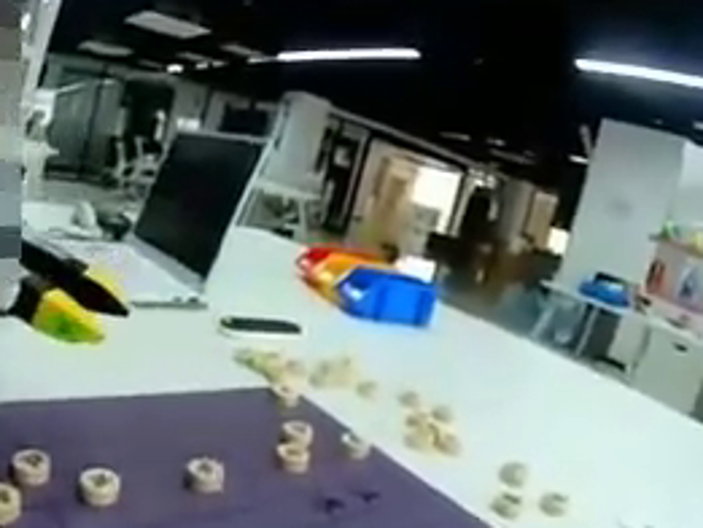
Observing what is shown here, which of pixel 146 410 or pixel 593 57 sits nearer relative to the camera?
pixel 146 410

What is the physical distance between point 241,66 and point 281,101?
0.568 meters

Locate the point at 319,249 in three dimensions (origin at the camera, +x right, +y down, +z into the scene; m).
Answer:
(-0.072, -0.034, 1.270)

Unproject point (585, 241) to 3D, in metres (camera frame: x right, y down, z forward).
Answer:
(2.263, -0.272, 5.188)

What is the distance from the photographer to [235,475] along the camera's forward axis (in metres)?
0.395

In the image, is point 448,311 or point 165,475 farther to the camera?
point 448,311

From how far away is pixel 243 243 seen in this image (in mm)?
1563

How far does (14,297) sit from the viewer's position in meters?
0.335

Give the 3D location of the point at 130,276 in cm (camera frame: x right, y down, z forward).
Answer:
(-34.4, 1.1, 84.1)

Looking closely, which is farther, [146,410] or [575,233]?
[575,233]

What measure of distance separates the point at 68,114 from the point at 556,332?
4936mm

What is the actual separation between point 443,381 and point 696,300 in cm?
340.4

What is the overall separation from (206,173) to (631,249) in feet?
15.775

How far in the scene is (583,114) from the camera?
531.6 centimetres

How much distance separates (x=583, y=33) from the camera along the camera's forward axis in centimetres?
354.6

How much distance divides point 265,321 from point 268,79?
5.107 meters

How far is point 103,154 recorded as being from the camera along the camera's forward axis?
16.866 ft

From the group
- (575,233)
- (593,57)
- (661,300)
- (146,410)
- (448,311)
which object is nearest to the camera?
(146,410)

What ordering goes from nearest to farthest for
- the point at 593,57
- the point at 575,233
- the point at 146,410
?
the point at 146,410 → the point at 593,57 → the point at 575,233

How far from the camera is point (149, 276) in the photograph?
87.0cm

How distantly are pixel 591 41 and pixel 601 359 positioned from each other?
8.516 ft

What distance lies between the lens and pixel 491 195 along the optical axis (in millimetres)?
5465

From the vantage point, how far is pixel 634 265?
4.752 m
